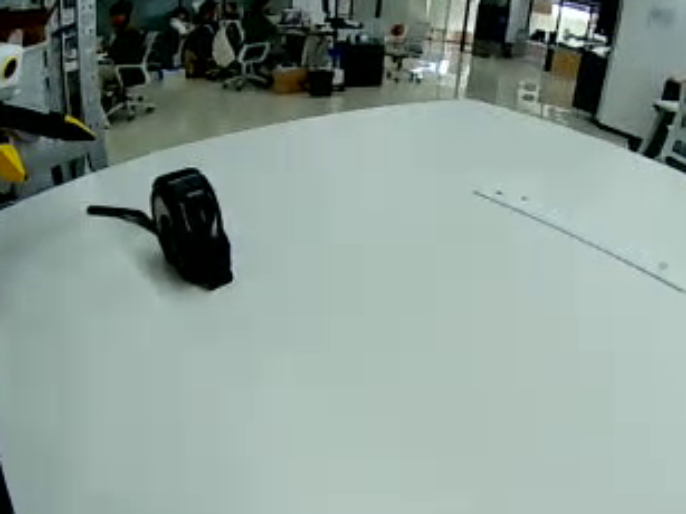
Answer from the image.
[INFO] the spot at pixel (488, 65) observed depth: 572.8 cm
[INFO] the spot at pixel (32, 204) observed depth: 58.4 cm
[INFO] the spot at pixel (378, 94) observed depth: 459.7 cm
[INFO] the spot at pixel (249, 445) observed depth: 25.6 cm
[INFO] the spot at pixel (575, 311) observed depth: 38.3 cm
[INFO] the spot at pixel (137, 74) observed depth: 413.0 cm
